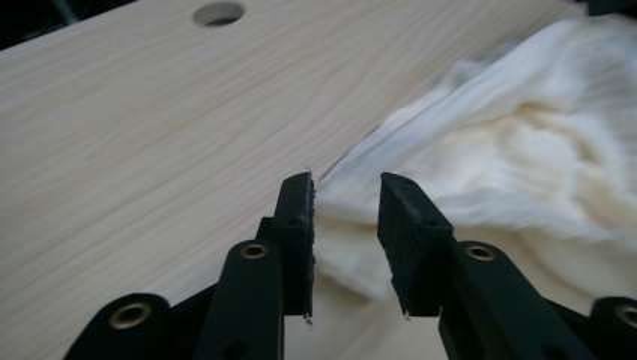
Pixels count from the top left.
Now find how far the spot at pixel <44, 59> is from the spot at pixel <41, 131>. Answer in millimeters.
Answer: 94
Now find how far the spot at pixel <185, 51> is from the spot at pixel <280, 101>. Answer in millimeters.
Answer: 109
Now find how far the spot at pixel <196, 300> is from the spot at pixel <278, 131>. Answer in millimeters.
Answer: 162
I'd like the distance from the camera to the spot at pixel <196, 300>. Answer in millimeters.
Answer: 67
camera to the spot at pixel <278, 131> distance pls
Answer in millimeters.
Answer: 219
